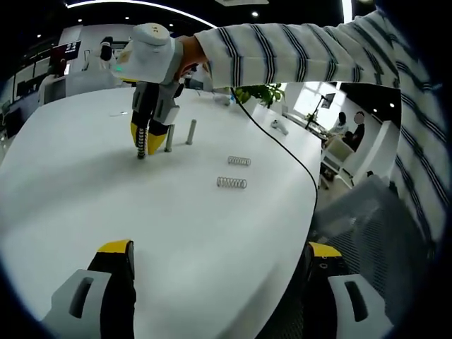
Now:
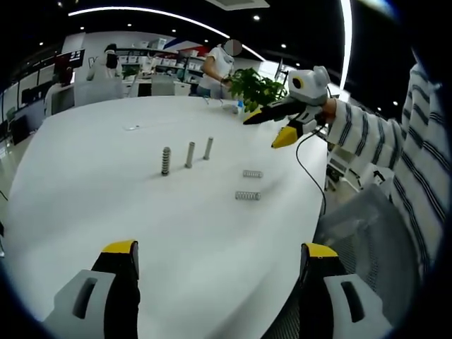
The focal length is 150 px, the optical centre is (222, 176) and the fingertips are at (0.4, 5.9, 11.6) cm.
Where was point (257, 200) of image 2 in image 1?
[242, 188]
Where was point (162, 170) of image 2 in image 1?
[139, 153]
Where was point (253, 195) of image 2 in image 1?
[238, 182]
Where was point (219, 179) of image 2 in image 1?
[201, 164]
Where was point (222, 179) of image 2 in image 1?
[204, 164]
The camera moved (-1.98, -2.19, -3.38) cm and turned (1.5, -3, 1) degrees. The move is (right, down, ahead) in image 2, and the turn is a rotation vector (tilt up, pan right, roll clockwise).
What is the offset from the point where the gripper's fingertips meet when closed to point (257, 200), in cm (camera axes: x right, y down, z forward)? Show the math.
Same point in image 1: (242, 188)
Lens distortion: small
Corrected for the turn = (242, 188) rotated by (-1.5, 3, -1) degrees = (250, 192)
Disparity in y = 192 - 200 = -8 px, too small to triangulate
Estimated depth ≈ 30.0 cm
Right of the camera ≈ 7.0 cm
Down from the camera ≈ 5.1 cm
From the fingertips = (right, down, depth) - fingertips = (7.0, 5.1, 30.0) - (0.4, 5.9, 11.6) = (6.6, -0.8, 18.4) cm
Between the fingers? no
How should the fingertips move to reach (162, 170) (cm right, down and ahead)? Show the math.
Same point in image 1: (139, 153)
Lens distortion: too large to triangulate
Estimated depth ≈ 27.8 cm
Right of the camera ≈ -11.8 cm
Down from the camera ≈ -1.1 cm
From the fingertips = (right, down, depth) - fingertips = (-11.8, -1.1, 27.8) - (0.4, 5.9, 11.6) = (-12.2, -7.0, 16.2) cm
Between the fingers? no
